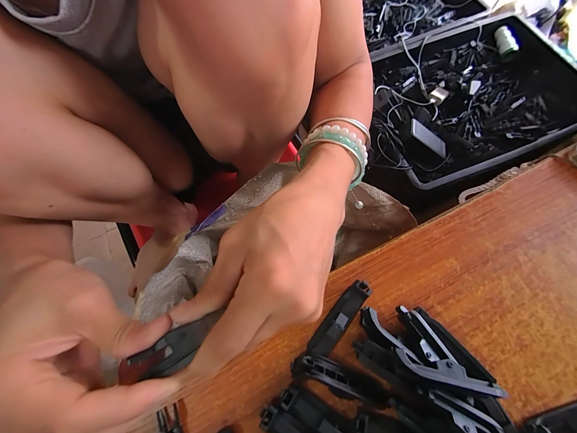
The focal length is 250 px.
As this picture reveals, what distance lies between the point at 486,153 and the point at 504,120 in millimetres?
131

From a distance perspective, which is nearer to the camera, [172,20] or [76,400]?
[76,400]

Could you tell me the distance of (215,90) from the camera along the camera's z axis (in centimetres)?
16.1

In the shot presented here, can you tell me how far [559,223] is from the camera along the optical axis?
0.238 m

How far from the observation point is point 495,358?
0.203 m

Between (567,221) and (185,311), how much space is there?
1.118 ft

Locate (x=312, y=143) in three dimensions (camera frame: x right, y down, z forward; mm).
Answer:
(20, -61, 210)

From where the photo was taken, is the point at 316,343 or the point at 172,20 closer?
the point at 172,20

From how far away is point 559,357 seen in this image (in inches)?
7.94

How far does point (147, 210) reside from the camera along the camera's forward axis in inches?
11.93

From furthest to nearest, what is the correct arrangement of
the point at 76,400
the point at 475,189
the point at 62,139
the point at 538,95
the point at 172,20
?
the point at 538,95 > the point at 475,189 > the point at 62,139 > the point at 172,20 > the point at 76,400

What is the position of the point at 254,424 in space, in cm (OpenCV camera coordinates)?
(-2.6, 15.8, 19.2)

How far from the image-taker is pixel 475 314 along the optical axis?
0.700 feet

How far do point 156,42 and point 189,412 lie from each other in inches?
10.34

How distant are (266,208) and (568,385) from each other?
0.271 m

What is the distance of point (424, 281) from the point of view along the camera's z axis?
224 mm

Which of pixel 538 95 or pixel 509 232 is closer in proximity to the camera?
pixel 509 232

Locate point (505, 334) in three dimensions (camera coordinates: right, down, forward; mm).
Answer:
(179, 97, 207)

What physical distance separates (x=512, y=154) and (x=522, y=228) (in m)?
0.481

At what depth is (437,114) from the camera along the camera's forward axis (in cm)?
68.6

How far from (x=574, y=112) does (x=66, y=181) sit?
1061mm

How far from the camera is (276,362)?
20.5cm

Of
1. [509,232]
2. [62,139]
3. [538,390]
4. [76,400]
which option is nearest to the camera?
[76,400]
